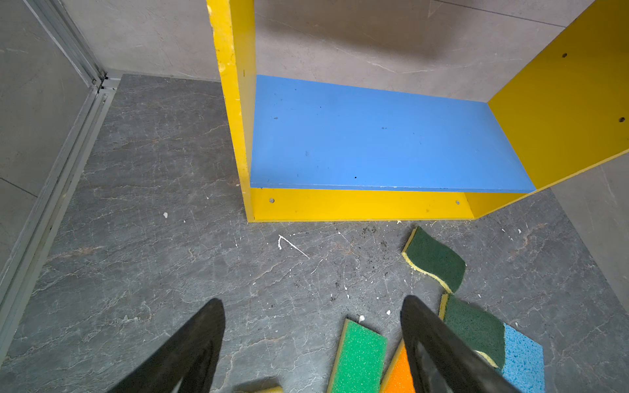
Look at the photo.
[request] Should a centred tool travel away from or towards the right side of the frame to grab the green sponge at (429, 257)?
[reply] towards
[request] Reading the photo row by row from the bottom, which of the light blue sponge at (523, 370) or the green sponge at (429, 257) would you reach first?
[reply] the light blue sponge
